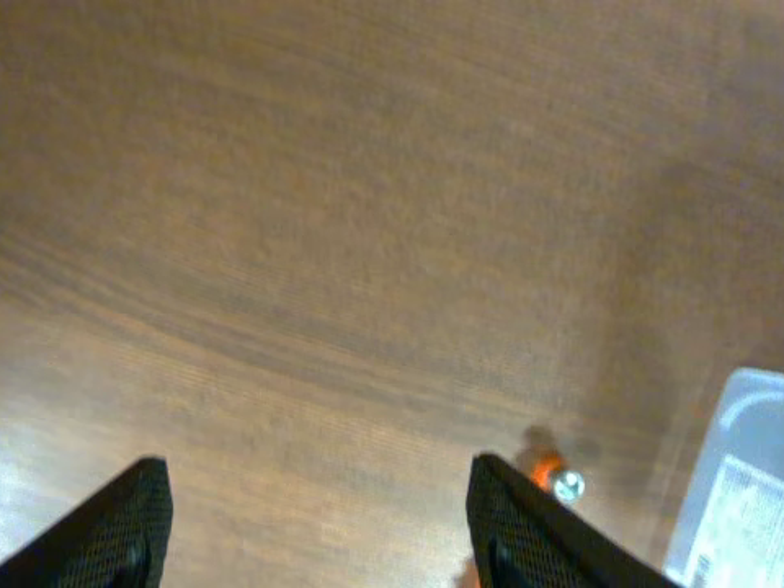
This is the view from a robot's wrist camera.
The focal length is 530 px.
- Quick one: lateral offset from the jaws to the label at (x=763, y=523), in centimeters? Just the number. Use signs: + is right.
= 20.1
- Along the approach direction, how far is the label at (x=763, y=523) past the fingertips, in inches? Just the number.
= 3.9
